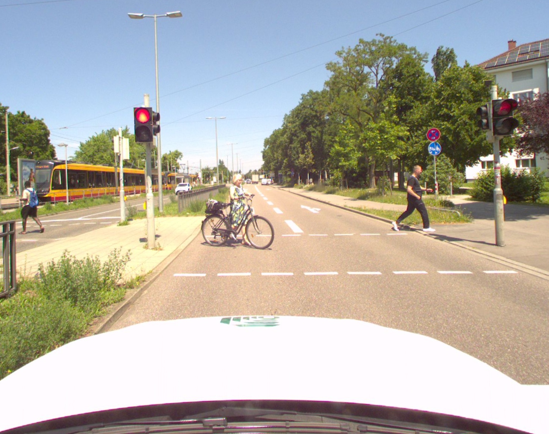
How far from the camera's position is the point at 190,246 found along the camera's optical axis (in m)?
8.26

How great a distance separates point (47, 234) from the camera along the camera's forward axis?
37.9ft

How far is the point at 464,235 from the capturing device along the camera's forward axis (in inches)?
377

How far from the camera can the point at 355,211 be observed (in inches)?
643

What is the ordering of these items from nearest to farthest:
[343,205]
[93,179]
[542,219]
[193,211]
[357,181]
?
[542,219] → [193,211] → [343,205] → [93,179] → [357,181]

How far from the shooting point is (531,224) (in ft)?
34.5

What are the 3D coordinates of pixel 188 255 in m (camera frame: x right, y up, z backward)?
(-1.80, -0.76, -7.45)

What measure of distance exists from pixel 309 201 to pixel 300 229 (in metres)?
14.2

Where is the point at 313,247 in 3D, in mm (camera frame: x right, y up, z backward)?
(821, -638, -8199)

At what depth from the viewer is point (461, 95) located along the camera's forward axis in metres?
27.9

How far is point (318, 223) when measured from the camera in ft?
40.5

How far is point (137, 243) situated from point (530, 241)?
28.4 feet

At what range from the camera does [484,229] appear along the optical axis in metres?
10.2

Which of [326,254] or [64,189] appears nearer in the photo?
[326,254]

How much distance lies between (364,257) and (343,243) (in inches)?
64.6

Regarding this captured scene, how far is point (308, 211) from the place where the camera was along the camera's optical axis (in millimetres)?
17251

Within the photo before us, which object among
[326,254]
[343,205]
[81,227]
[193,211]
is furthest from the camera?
[343,205]

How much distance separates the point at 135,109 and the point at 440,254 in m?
6.86

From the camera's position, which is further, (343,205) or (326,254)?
(343,205)

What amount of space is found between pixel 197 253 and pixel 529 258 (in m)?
6.17

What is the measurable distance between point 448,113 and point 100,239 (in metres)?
29.6

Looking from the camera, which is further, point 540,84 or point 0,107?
point 0,107

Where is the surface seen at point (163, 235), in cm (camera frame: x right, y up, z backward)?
(-301, -48, -961)
